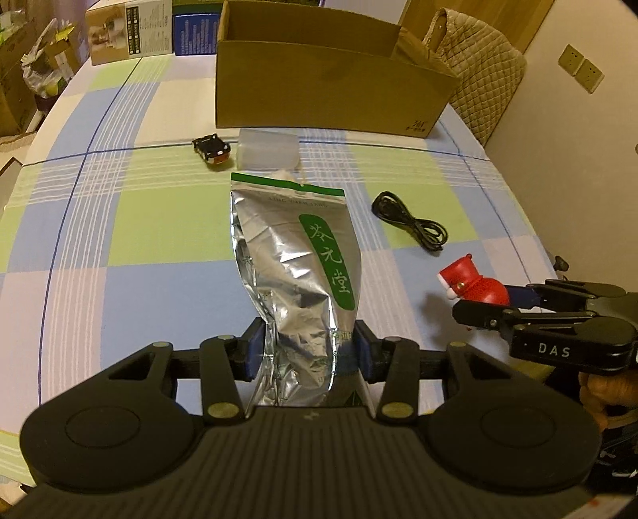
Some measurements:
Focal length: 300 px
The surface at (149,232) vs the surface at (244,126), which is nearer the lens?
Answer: Of the surface at (149,232) and the surface at (244,126), the one in front from the camera's view is the surface at (149,232).
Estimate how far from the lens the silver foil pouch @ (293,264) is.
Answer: The depth at the silver foil pouch @ (293,264) is 139 mm.
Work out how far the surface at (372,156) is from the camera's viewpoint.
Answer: The z-distance from the camera to the surface at (372,156) is 394 mm.
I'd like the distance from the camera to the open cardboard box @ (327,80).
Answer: Relative to the camera, the open cardboard box @ (327,80) sits at a depth of 322 mm.
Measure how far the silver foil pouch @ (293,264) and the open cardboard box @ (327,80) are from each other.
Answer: From the silver foil pouch @ (293,264) to the open cardboard box @ (327,80) it is 285 mm.
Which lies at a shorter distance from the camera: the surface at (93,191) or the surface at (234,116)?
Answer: The surface at (93,191) and the surface at (234,116) differ in depth, and the closer of them is the surface at (93,191).
